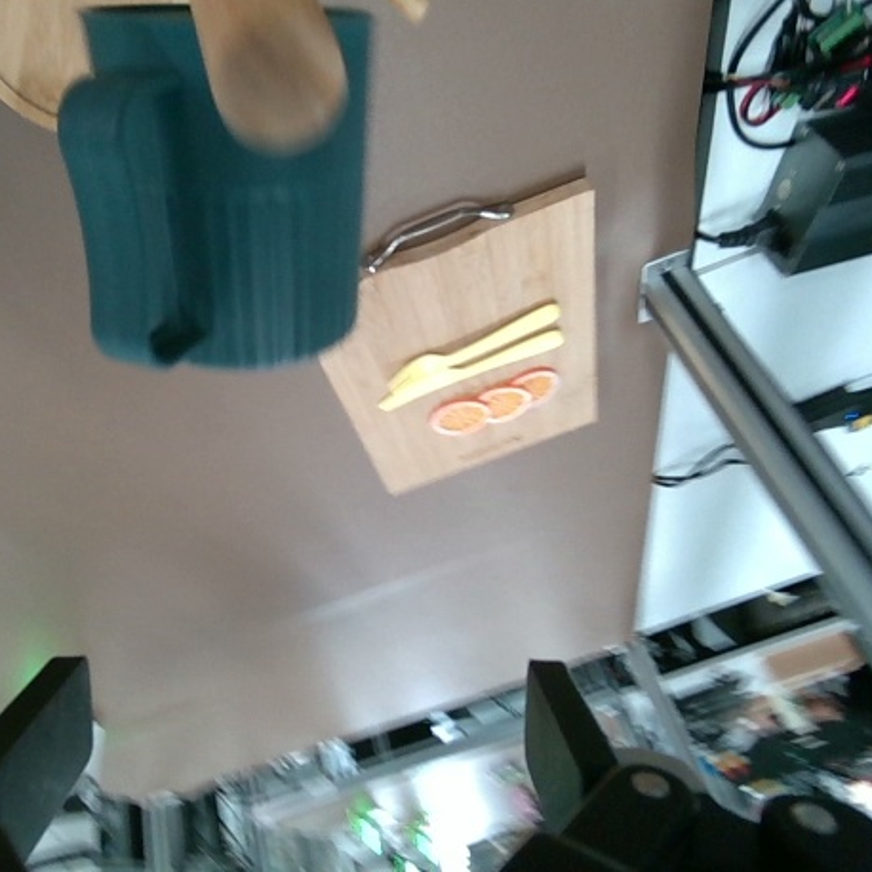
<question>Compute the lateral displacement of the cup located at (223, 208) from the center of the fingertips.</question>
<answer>I'd say 2.4 centimeters left.</answer>
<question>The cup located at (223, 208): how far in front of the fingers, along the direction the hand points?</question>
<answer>About 4.1 centimeters.</answer>
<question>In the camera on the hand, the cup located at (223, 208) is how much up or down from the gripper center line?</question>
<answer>Move 11.6 centimeters up.</answer>
